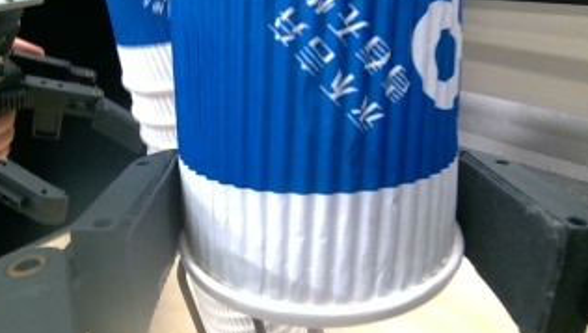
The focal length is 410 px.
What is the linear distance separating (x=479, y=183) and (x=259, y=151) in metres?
0.049

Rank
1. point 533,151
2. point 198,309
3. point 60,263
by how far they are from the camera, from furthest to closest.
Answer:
point 533,151
point 198,309
point 60,263

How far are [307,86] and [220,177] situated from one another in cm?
2.3

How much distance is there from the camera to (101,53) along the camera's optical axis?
48.45 inches

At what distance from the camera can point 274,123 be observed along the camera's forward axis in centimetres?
6.6

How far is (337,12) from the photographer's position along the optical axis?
0.060m

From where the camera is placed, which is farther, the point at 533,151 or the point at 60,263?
the point at 533,151

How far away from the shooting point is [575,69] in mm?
1357

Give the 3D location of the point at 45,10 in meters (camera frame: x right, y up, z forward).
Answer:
(-0.698, 0.439, 1.089)

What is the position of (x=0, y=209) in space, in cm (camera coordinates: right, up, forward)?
(-95.0, -13.9, 127.6)

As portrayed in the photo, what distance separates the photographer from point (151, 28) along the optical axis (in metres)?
0.191

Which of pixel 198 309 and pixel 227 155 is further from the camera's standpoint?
pixel 198 309

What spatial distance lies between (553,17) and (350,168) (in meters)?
1.618

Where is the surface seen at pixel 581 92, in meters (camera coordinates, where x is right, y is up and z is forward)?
(0.964, 0.251, 1.372)

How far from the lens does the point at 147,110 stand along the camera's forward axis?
21.4 cm

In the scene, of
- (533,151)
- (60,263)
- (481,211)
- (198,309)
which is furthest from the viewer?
(533,151)

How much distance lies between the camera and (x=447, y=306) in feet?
1.277

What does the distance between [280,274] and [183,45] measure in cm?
4.5

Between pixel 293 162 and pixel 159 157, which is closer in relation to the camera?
pixel 293 162

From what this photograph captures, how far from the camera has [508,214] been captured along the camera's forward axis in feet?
0.257

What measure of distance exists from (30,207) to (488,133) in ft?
6.395

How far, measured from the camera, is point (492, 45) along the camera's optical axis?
1.543m

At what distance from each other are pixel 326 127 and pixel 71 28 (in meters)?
1.329
